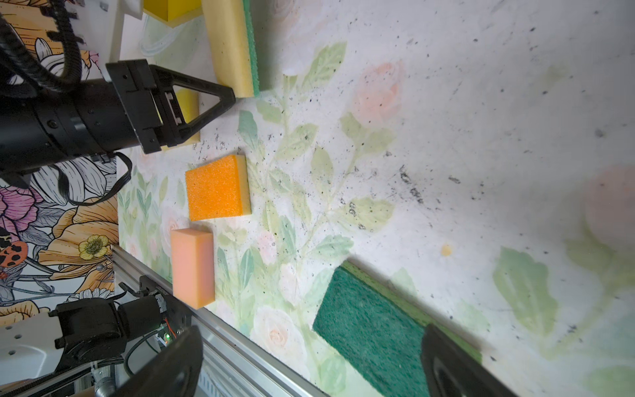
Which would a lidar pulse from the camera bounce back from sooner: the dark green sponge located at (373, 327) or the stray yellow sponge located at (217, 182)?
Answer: the dark green sponge
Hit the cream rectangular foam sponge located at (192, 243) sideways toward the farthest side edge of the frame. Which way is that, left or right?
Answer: right
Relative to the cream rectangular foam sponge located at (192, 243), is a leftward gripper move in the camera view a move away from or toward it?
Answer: toward
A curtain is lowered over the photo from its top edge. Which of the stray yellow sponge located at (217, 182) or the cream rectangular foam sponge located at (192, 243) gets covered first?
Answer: the stray yellow sponge
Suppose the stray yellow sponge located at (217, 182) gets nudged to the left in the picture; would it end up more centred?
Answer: no
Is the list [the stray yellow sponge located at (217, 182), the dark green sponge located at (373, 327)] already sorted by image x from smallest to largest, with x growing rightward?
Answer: yes
